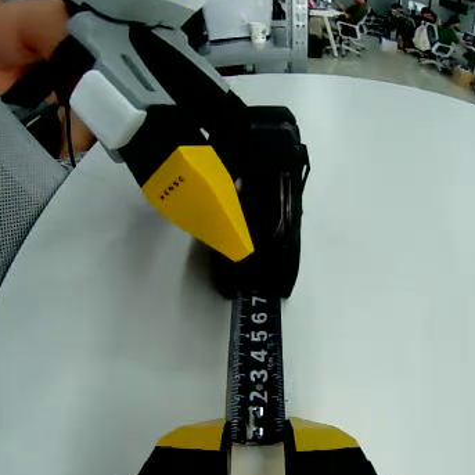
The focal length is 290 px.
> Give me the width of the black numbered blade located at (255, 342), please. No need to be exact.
2 cm
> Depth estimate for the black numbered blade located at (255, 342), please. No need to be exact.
13 cm
